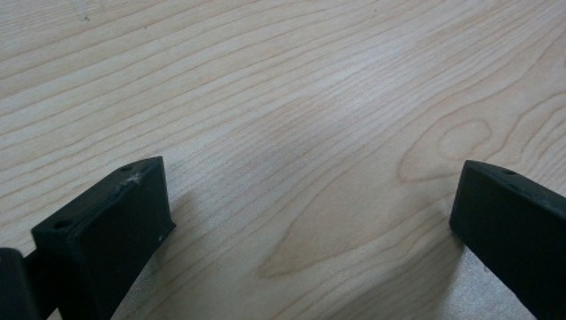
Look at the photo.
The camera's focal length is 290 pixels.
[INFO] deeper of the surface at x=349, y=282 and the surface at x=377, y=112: the surface at x=377, y=112
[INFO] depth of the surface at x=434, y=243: 95 mm
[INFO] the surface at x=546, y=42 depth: 130 mm
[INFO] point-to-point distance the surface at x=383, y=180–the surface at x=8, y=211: 130 mm
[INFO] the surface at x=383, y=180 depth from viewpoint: 104 mm
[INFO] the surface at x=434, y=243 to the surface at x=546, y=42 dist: 112 mm
